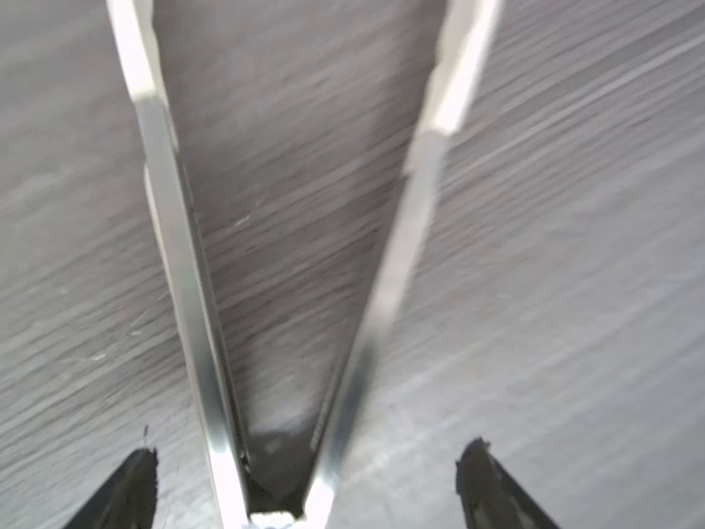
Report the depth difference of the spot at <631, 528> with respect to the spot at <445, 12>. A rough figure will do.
26mm

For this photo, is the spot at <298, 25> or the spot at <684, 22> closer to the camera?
The spot at <298, 25>

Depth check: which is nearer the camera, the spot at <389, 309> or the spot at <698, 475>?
The spot at <389, 309>

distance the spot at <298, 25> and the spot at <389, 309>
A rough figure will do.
87mm

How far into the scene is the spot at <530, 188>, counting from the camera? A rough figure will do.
150mm

